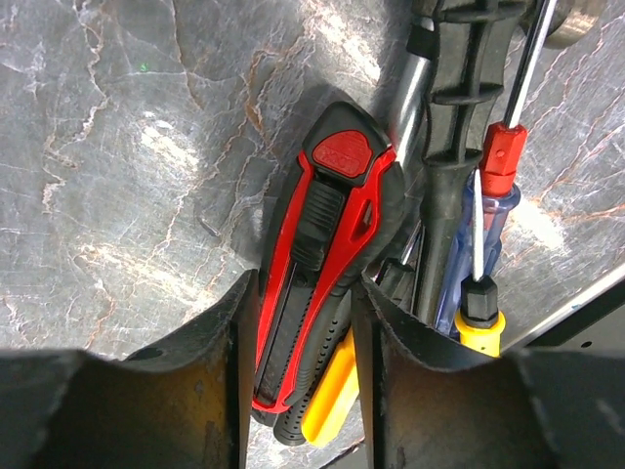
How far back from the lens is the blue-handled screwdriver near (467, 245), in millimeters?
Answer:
138 mm
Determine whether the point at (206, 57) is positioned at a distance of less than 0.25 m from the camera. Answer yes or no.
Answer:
Yes
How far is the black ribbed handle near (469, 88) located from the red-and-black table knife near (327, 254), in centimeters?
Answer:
6.5 cm
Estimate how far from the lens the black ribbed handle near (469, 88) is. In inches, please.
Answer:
4.0 in
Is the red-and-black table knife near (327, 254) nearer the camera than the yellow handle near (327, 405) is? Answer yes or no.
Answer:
Yes
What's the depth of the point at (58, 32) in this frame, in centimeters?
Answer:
10.5 cm
